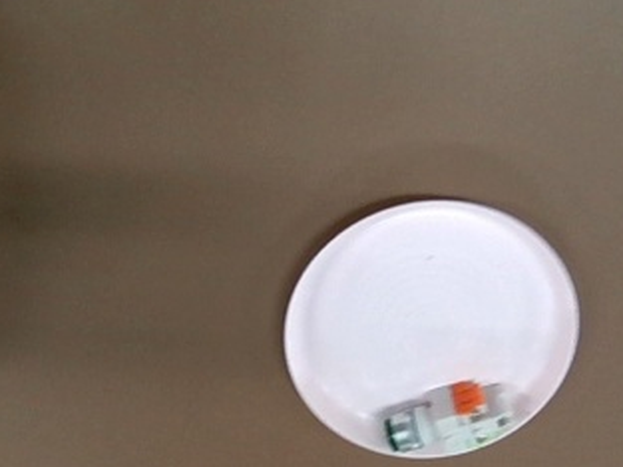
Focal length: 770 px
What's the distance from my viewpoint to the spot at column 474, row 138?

Somewhere near 46.3 centimetres.

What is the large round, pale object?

It is a plate.

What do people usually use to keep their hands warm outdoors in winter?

Gloves or mittens

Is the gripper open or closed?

The gripper can't be seen in this photo, so there is no way to tell.

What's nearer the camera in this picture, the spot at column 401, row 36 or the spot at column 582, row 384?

The spot at column 401, row 36 is the nearer one.

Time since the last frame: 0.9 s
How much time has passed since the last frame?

0.9 s

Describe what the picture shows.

A pale round plate sits on a plain brown surface, with a small blurry white and grey device with an orange part near its lower edge.

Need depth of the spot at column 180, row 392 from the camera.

Roughly 52.6 centimetres from the viewpoint.

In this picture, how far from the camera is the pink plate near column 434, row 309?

Its depth is about 49.7 centimetres.

